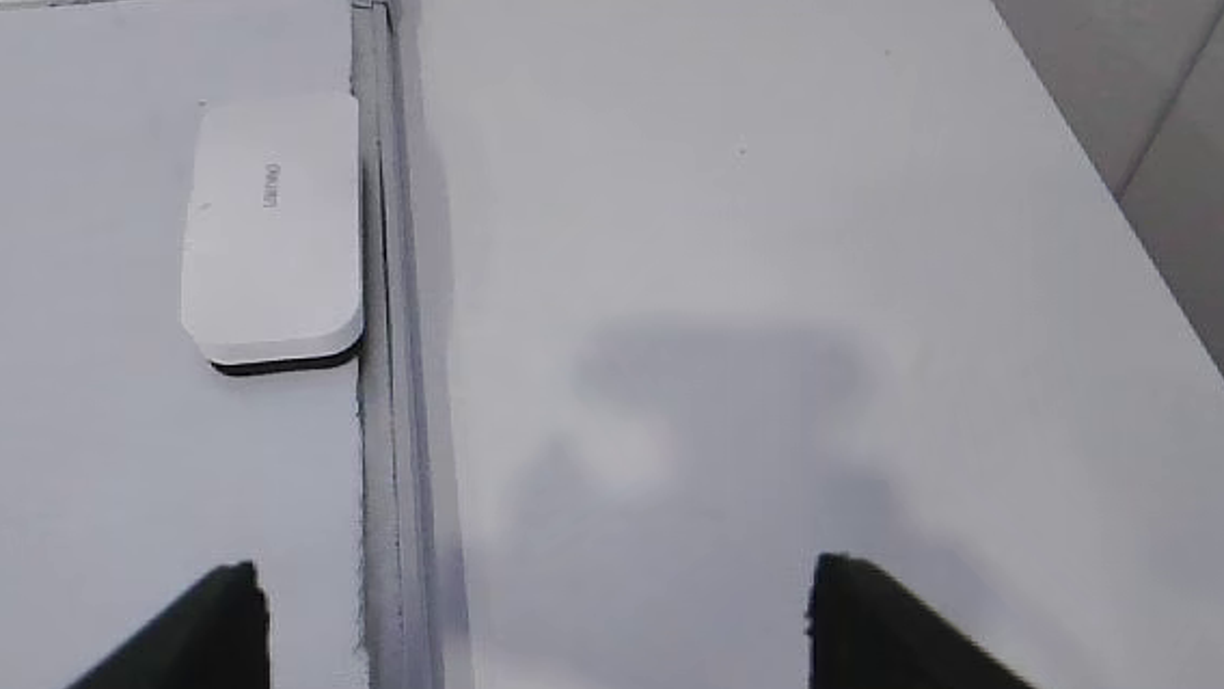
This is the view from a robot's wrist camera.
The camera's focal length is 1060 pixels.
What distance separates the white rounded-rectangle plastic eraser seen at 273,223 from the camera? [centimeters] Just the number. 37.8
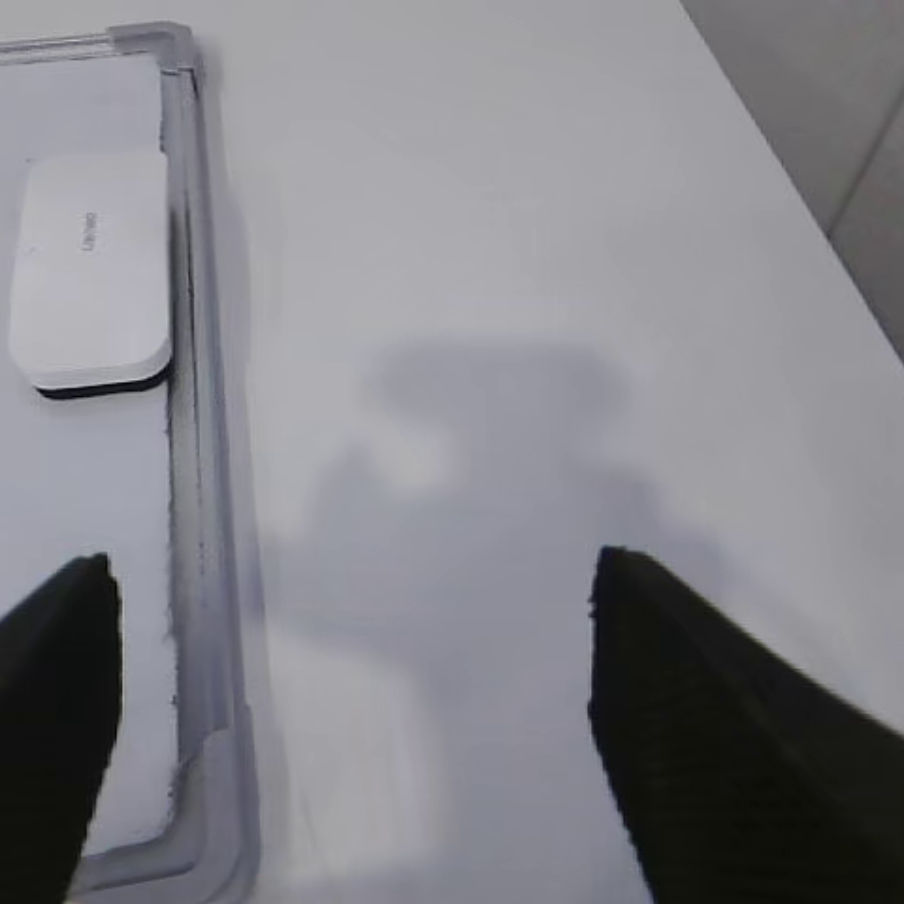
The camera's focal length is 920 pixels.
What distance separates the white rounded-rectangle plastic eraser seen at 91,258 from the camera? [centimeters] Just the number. 37.8
